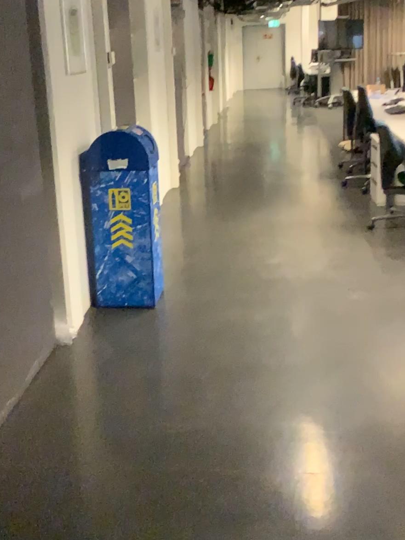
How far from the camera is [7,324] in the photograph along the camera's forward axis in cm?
325

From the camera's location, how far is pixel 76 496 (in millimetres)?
2651

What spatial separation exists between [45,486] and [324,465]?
3.36 ft

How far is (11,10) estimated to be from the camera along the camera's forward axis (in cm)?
323

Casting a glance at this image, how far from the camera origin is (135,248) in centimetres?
438

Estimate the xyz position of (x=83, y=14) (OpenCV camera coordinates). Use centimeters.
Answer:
(-74, -158, 440)

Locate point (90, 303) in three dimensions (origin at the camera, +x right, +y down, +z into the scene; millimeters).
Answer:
(-688, 204, 4497)

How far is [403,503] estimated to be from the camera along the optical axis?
2.57m

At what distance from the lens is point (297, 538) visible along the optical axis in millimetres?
2413

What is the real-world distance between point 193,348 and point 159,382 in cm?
41

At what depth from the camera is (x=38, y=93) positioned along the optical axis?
366cm

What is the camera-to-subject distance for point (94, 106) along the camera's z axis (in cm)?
458

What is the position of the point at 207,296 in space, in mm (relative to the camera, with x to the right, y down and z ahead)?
(30, 162, 4563)

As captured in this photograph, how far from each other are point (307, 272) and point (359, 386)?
1645 millimetres

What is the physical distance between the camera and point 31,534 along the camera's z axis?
2.46 meters
